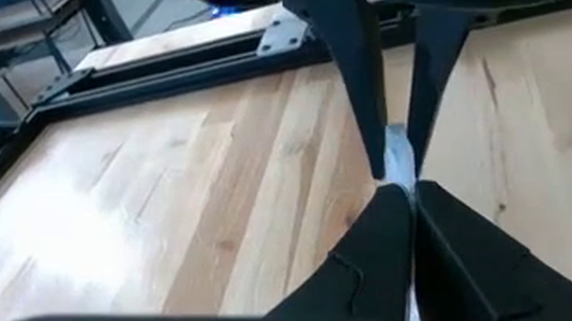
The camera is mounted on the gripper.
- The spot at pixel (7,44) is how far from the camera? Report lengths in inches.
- The depth is 68 inches.
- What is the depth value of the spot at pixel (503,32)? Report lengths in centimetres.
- Maybe 50 centimetres.
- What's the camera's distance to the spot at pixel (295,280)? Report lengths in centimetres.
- Somewhere near 37 centimetres.
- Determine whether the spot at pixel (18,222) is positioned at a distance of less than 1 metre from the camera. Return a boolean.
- True
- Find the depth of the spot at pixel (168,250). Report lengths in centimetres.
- 44 centimetres from the camera.
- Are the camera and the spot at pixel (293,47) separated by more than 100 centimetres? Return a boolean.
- False
